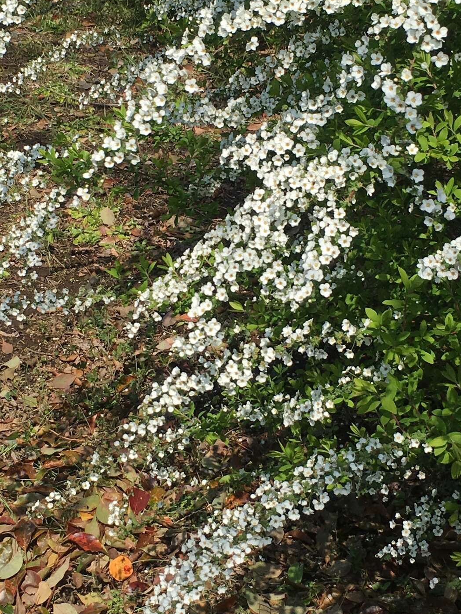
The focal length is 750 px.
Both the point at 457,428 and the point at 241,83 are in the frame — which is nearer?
the point at 457,428

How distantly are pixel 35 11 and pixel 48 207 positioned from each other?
4.09 metres

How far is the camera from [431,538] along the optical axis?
3.15m

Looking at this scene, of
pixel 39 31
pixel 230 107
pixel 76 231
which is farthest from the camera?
pixel 39 31

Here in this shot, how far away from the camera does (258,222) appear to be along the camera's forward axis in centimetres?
282

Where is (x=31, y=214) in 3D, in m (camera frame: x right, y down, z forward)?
(-1.16, -0.54, 4.35)

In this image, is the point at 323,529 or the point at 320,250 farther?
the point at 323,529

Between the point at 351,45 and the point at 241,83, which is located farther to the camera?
the point at 241,83

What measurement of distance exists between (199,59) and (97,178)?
700 mm

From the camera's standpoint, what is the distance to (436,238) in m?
2.69

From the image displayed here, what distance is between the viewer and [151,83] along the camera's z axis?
9.98 feet

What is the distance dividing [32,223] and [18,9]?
1.22m

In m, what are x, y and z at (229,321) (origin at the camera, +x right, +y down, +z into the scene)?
(0.00, 0.06, 3.35)

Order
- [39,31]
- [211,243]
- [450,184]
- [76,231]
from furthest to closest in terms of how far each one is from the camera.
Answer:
[39,31] → [76,231] → [211,243] → [450,184]

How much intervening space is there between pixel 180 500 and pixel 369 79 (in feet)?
7.01

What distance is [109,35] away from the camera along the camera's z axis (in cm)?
613

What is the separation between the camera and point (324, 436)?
319 centimetres

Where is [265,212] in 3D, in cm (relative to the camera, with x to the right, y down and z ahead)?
(13, -36, 287)

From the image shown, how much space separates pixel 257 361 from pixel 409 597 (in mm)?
1155

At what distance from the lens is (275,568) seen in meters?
3.38

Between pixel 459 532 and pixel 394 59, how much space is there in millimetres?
1782

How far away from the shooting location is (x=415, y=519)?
120 inches

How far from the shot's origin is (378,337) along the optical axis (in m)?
2.63
